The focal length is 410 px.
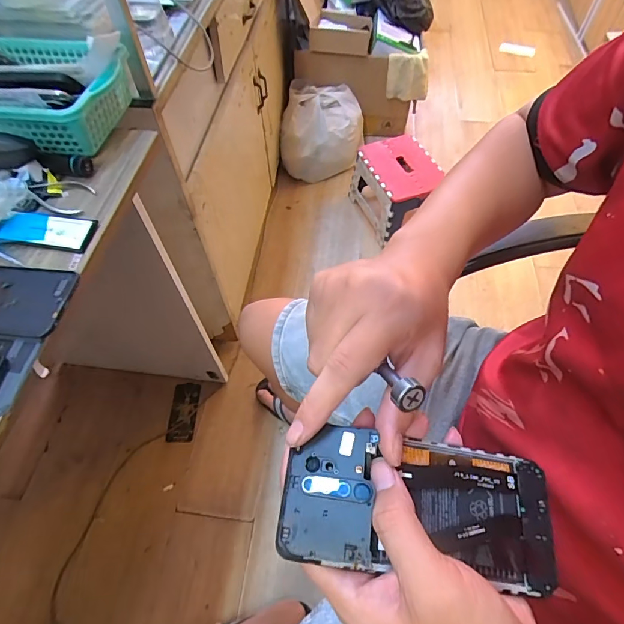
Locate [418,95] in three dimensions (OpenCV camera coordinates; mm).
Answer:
(388, -791, 1498)

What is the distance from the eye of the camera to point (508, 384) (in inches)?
14.75

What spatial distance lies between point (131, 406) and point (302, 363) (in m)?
0.741

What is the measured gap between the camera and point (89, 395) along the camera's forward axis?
3.644 feet

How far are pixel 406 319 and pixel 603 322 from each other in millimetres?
124

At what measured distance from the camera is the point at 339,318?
244 mm

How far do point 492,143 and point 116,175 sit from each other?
418mm

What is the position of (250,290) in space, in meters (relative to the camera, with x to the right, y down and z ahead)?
(-0.198, -0.069, 1.335)

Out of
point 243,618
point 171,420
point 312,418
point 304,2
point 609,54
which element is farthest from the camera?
point 304,2

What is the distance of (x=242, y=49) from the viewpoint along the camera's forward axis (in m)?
1.020

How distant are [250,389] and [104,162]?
0.746m

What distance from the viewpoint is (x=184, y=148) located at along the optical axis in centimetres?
157.0

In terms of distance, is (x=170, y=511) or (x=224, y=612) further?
(x=170, y=511)

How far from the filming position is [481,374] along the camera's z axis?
1.390 feet

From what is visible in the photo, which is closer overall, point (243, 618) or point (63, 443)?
point (243, 618)

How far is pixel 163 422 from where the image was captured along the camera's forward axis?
3.656ft

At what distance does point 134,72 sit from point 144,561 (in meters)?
0.971

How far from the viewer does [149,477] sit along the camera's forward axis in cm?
100.9

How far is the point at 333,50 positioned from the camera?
1.474 metres

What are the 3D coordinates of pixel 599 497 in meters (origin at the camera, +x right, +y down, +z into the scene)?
(0.173, 0.111, 0.247)

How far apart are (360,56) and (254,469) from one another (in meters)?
1.397

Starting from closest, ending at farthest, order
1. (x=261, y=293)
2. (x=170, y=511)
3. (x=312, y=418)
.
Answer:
(x=312, y=418) → (x=170, y=511) → (x=261, y=293)

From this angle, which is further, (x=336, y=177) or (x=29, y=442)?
(x=336, y=177)
